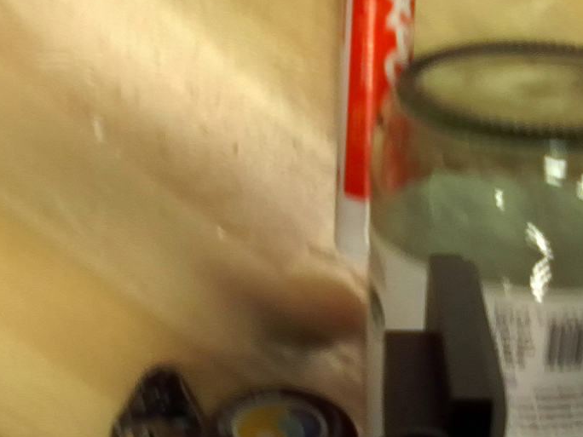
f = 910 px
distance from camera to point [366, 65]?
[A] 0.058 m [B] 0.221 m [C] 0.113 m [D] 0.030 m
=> [B]
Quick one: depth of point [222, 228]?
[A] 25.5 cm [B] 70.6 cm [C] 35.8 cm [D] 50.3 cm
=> [A]
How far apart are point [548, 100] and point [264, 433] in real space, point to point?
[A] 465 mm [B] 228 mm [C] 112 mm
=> [C]
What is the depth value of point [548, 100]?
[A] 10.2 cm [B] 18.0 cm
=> [B]
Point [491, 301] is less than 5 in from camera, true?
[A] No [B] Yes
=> [A]
